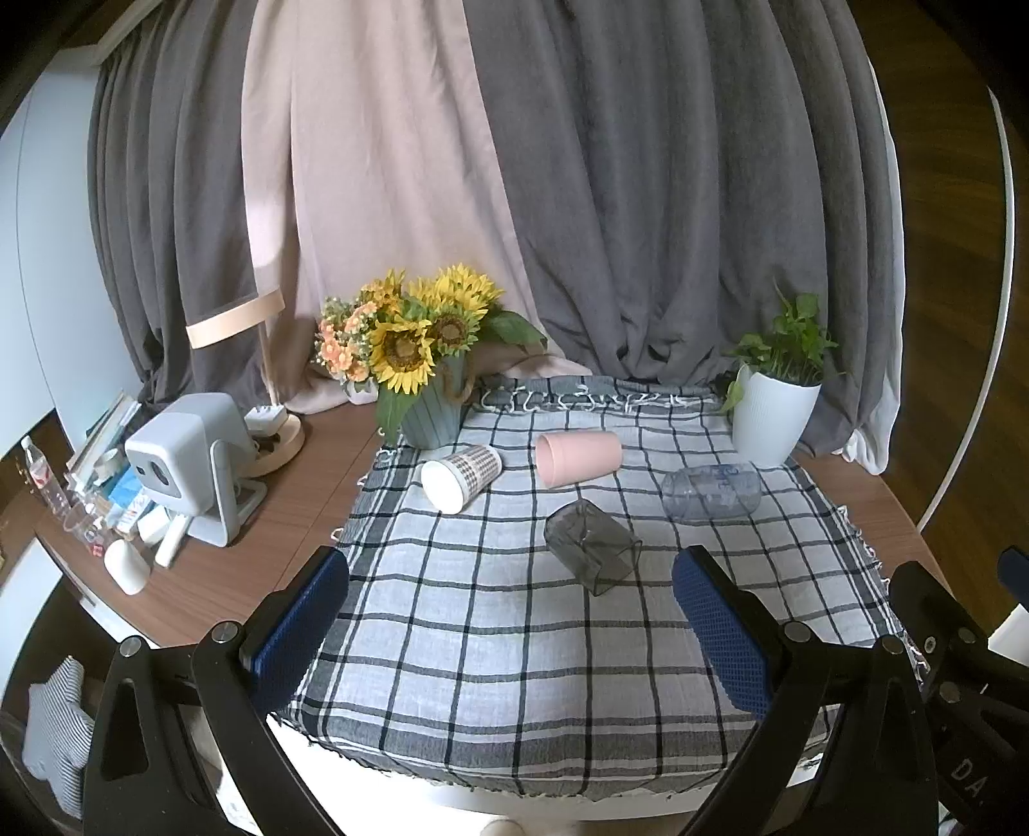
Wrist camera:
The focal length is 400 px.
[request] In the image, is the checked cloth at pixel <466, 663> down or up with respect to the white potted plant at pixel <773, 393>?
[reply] down
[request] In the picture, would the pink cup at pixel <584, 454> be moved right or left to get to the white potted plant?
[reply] right
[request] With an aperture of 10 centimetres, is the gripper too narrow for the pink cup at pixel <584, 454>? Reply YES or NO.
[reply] NO
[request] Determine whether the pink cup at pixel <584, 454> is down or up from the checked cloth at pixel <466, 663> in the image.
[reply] up
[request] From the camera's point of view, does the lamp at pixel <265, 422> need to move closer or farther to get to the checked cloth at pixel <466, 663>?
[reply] closer
